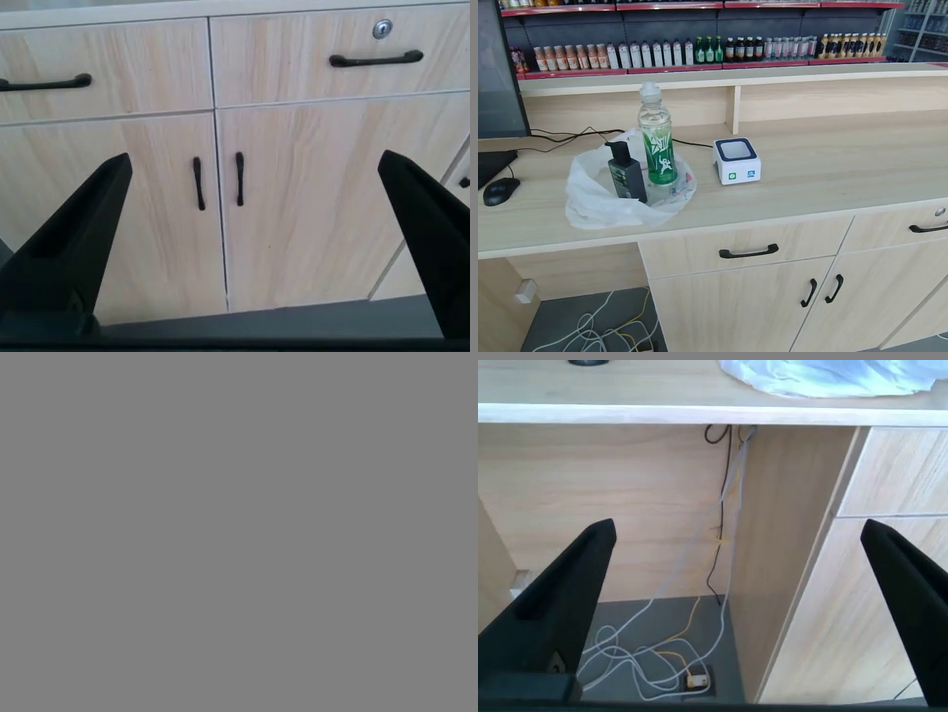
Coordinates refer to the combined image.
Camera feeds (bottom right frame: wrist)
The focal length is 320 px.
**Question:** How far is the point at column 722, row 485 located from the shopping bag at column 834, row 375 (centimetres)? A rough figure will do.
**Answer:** 67 cm

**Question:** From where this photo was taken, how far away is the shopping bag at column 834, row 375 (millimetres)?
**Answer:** 375 mm

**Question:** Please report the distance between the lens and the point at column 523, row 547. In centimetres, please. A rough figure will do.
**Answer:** 112 cm

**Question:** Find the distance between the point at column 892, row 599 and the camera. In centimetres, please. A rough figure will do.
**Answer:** 12 cm

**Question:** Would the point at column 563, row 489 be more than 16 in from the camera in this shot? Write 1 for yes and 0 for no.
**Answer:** 1

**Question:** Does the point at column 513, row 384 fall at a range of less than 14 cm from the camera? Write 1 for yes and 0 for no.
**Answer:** 0

